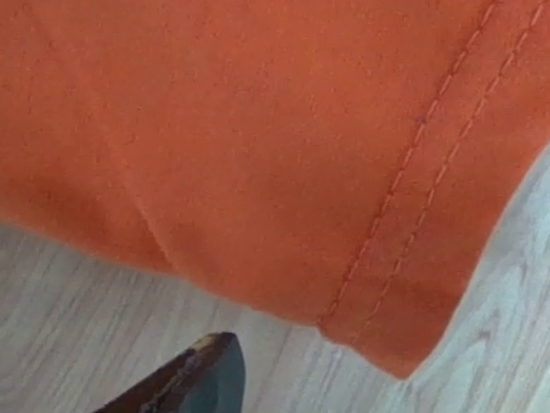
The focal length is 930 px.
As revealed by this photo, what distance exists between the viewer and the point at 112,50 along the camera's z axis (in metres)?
0.143

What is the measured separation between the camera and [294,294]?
0.537 ft

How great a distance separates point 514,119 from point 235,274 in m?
0.054

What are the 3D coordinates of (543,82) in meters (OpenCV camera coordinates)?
(0.045, -0.021, 0.151)

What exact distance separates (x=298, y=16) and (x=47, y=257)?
5.6 centimetres

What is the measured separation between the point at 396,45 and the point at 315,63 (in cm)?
1.3

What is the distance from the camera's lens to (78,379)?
6.57 inches

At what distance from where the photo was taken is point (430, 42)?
0.147 metres

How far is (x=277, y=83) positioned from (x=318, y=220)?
0.025 metres

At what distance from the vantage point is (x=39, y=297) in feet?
0.522

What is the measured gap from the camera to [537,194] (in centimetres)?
16.4

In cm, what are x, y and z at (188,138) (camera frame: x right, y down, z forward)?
(-1.3, -1.0, 14.9)

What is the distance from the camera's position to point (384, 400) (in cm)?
17.9

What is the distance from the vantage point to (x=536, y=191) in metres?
0.164

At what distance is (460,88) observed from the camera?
15.0cm

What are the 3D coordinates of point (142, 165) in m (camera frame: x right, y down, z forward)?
(-0.020, -0.006, 0.150)

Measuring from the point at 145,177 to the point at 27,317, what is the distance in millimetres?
32

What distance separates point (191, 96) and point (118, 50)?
0.041 ft
